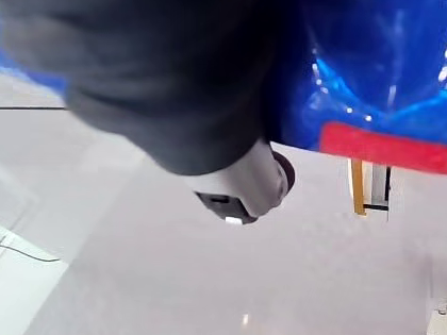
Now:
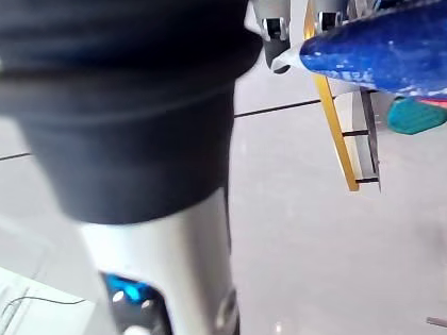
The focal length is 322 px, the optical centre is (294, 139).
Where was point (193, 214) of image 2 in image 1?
moved
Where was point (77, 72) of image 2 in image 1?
on the gripper
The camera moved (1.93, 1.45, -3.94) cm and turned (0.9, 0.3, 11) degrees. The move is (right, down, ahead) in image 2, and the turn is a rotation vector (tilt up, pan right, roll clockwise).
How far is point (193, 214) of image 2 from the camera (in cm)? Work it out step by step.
In image 1: it moved, so can't triangulate
Estimated depth ≈ 8.6 cm
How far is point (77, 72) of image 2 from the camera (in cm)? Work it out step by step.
In image 1: it moves with the camera, so can't triangulate
Estimated depth ≈ 5.2 cm
